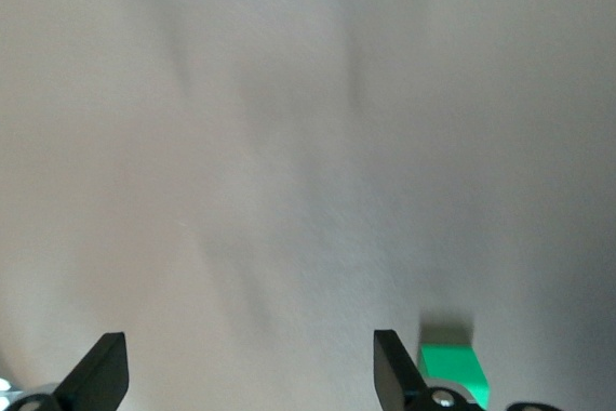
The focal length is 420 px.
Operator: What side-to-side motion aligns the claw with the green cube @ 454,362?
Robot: 12.8 cm to the right
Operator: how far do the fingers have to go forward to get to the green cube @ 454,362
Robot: approximately 10.1 cm
